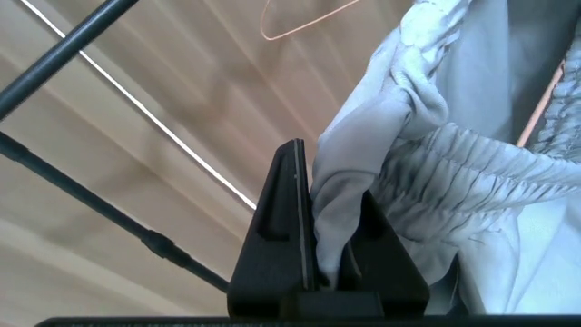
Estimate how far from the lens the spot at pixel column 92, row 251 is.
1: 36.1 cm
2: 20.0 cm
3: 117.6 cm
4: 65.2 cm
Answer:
4
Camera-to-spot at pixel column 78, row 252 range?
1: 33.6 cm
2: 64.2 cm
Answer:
2
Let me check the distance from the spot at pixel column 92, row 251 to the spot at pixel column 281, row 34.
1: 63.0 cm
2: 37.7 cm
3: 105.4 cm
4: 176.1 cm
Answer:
1
